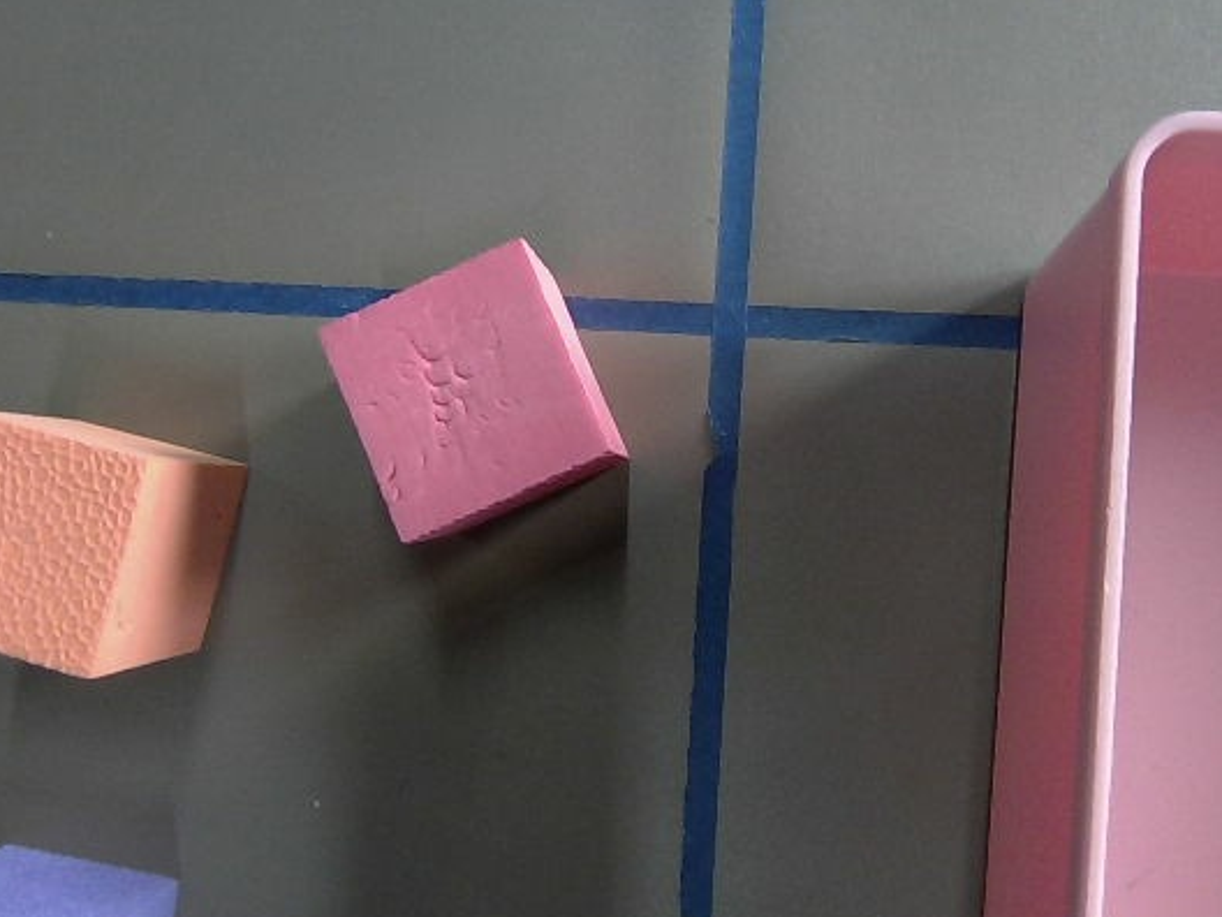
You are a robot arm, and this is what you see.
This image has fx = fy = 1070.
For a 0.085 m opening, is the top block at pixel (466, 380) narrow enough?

yes

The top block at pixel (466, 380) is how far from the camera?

The range from the camera to the top block at pixel (466, 380) is 278 mm.

